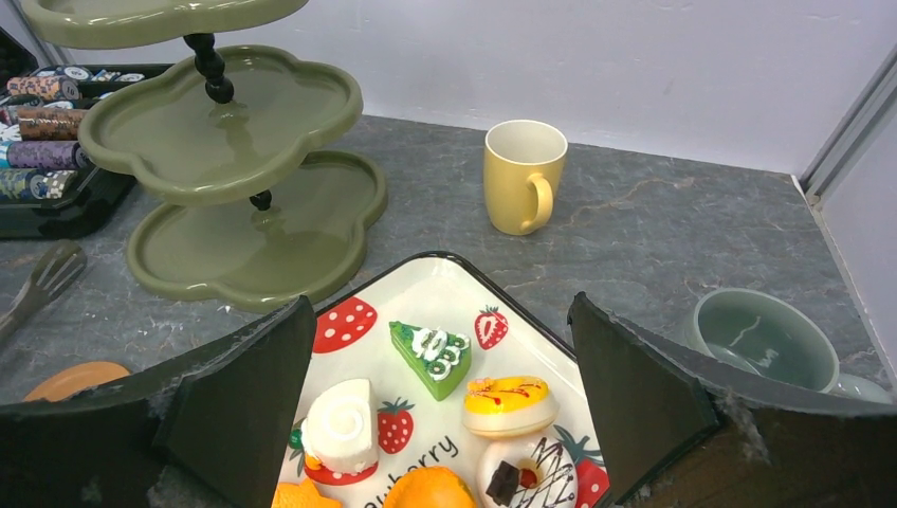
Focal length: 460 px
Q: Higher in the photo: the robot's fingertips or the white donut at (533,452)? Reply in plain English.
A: In the photo, the robot's fingertips appear higher than the white donut at (533,452).
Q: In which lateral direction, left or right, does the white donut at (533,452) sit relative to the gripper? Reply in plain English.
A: To line up with the white donut at (533,452), the gripper must shift right.
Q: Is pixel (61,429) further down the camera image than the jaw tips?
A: Yes.
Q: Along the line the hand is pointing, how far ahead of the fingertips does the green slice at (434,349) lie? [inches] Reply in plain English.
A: Along where the gripper points, the separation between its tips and the green slice at (434,349) is 3.4 inches.
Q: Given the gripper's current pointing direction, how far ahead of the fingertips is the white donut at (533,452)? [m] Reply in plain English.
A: Ignoring sideways offset, the white donut at (533,452) is ahead of the fingertips along the gripper's pointing direction by 0.010 metres.
